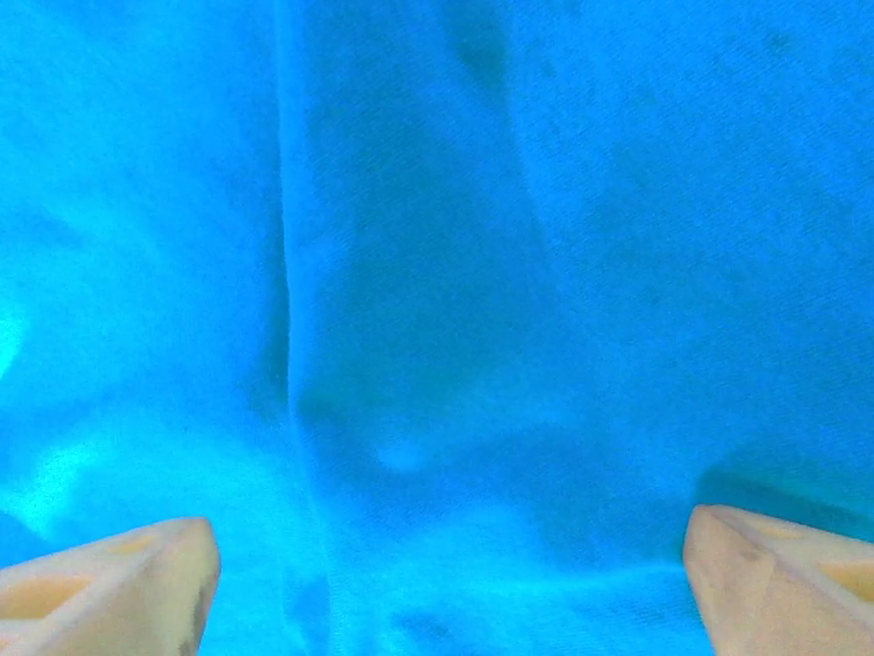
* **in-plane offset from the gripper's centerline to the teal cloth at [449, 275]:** 0 mm left, then 40 mm up
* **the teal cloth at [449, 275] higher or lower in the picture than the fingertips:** higher
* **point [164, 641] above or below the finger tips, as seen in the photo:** below
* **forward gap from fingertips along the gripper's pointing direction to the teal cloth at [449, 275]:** 24 mm
